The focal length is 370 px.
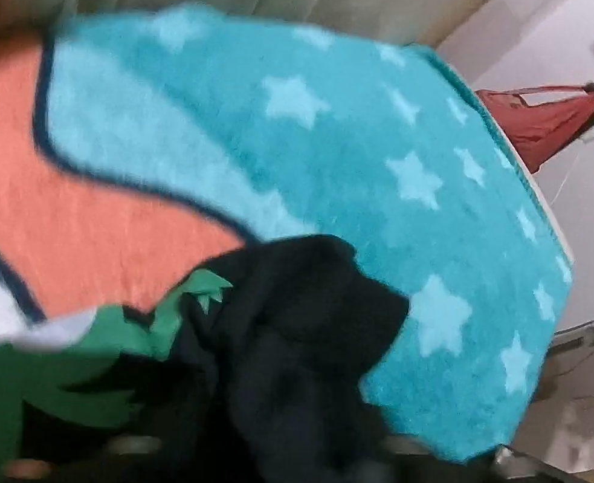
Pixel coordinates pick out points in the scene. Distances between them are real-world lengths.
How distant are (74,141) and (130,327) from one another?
0.319 feet

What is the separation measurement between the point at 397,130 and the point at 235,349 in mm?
249

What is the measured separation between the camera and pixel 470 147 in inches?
15.06

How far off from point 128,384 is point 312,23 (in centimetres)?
38.4

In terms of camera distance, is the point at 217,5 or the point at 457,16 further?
the point at 457,16

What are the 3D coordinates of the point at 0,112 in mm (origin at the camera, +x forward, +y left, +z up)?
(130, 142, 68)

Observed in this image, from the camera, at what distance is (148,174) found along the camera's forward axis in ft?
0.538

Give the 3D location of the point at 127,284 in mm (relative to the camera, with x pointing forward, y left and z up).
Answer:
(138, 68, -17)

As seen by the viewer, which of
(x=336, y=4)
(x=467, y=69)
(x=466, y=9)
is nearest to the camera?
(x=336, y=4)

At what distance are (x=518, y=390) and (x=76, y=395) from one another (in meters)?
0.295

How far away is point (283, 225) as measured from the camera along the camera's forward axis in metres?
0.191

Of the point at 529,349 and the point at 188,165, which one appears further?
the point at 529,349

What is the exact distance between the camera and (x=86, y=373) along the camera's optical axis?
105 mm

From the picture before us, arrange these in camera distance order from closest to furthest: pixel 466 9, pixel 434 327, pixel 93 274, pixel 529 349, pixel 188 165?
1. pixel 93 274
2. pixel 188 165
3. pixel 434 327
4. pixel 529 349
5. pixel 466 9

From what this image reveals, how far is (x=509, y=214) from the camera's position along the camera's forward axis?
0.363m

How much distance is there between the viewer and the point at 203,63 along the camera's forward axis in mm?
213

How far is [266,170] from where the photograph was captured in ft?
0.664

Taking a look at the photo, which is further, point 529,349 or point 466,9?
point 466,9

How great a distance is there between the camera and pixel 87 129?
0.155m

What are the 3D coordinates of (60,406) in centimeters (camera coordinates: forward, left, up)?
(9.6, 7.8, -5.3)

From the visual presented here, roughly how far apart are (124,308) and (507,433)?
0.862ft

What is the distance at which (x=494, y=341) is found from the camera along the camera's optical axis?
0.244 metres

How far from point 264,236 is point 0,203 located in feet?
0.414
